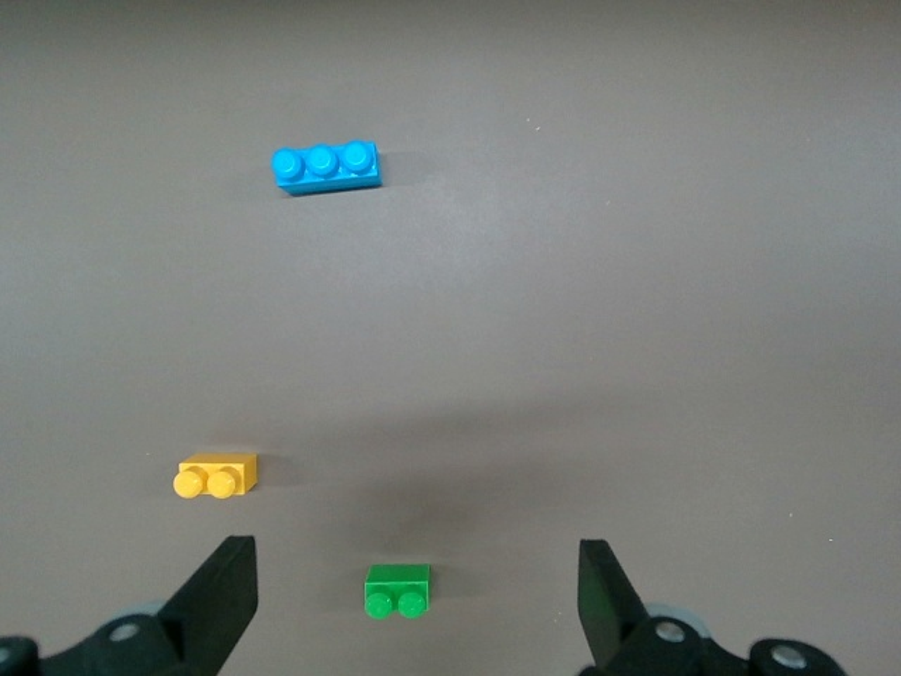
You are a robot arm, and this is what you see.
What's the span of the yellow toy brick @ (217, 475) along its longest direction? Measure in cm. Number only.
7.3
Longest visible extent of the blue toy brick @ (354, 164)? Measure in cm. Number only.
9.3
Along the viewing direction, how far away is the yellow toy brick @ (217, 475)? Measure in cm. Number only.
50.7
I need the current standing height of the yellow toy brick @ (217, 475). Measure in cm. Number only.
5.4
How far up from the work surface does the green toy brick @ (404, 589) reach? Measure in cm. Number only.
5.4
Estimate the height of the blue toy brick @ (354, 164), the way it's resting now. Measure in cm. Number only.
5.3
